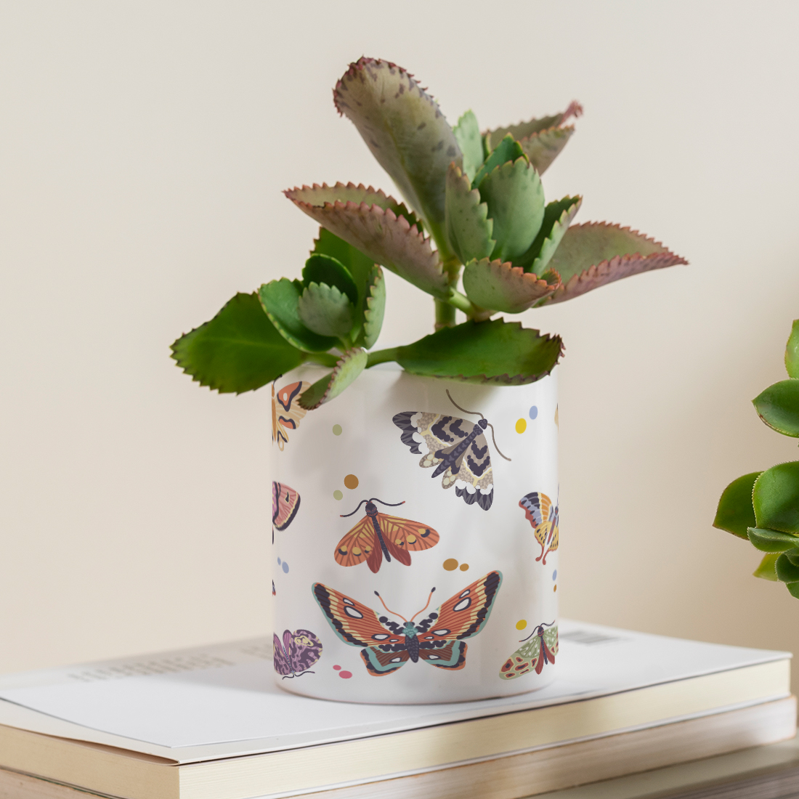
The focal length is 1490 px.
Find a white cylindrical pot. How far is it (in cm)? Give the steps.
Location: (415, 537)
Edges: (406, 702), (423, 378)
Size in pixels = sqrt((423 - 406)^2 + (702 - 378)^2) = 324 px
Physical size ≈ 10.1 cm
Distance from the camera = focal length * physical size / size in pixels = 1490 * 10.1 / 324 = 46.4 cm
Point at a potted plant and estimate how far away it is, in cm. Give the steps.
Location: (417, 407)
Edges: (393, 700), (412, 77)
Size in pixels = sqrt((412 - 393)^2 + (700 - 77)^2) = 623 px
Physical size ≈ 19.4 cm
Distance from the camera = focal length * physical size / size in pixels = 1490 * 19.4 / 623 = 46.4 cm
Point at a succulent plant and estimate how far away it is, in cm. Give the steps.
Location: (404, 237)
Edges: (176, 357), (580, 197)
Size in pixels = sqrt((580 - 176)^2 + (357 - 197)^2) = 435 px
Physical size ≈ 13.3 cm
Distance from the camera = focal length * physical size / size in pixels = 1490 * 13.3 / 435 = 45.6 cm
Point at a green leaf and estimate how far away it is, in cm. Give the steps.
Location: (400, 133)
Edges: (359, 59), (441, 232)
Size in pixels = sqrt((441 - 359)^2 + (232 - 59)^2) = 191 px
Physical size ≈ 5.8 cm
Distance from the camera = focal length * physical size / size in pixels = 1490 * 5.8 / 191 = 45.2 cm
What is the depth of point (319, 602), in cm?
46.8
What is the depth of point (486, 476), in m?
0.464
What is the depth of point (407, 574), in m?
0.458
